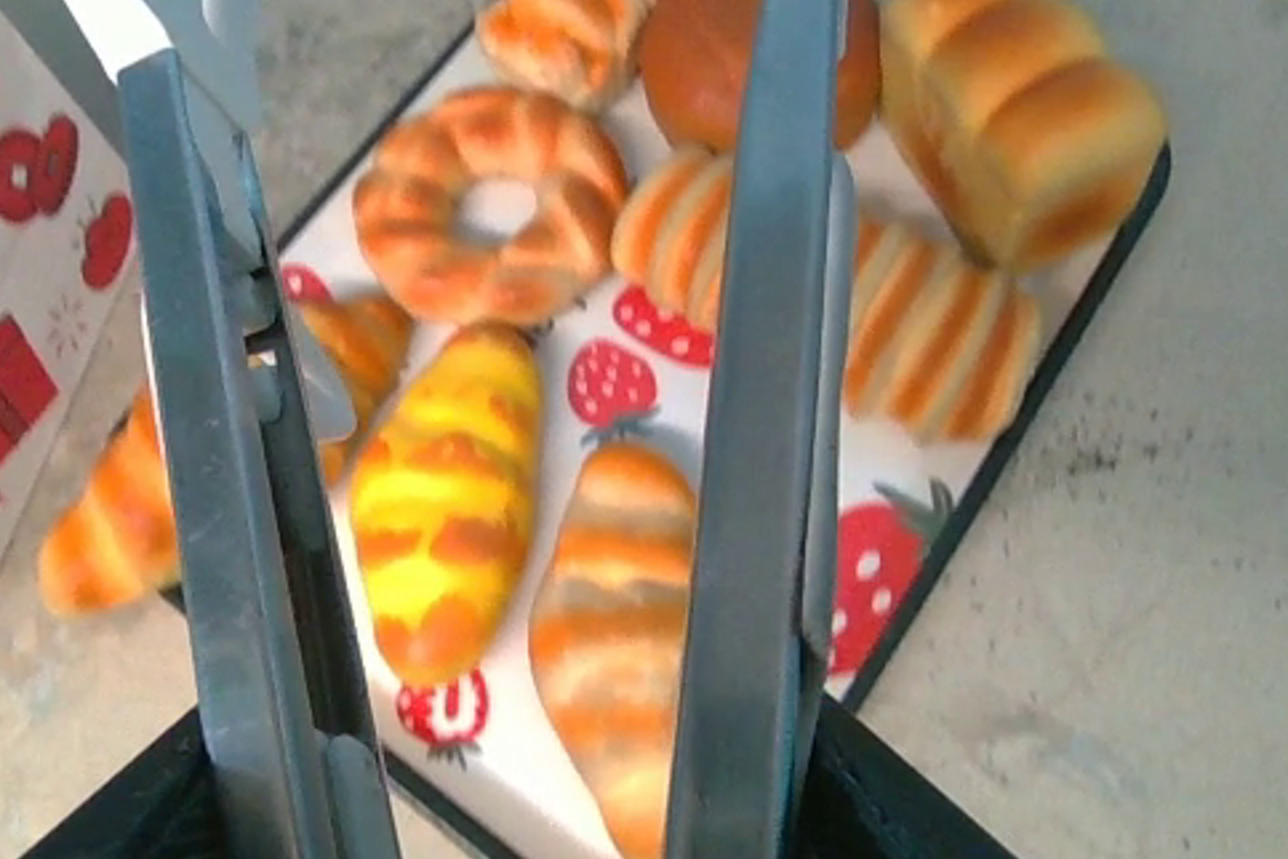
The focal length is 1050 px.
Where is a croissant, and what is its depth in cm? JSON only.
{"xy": [617, 588], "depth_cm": 31.6}
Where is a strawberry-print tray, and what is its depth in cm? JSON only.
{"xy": [476, 750], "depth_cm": 33.4}
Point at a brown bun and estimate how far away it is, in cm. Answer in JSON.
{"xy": [700, 30], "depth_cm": 38.5}
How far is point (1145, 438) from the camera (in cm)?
34.6
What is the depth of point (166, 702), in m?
0.360
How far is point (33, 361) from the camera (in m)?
0.393
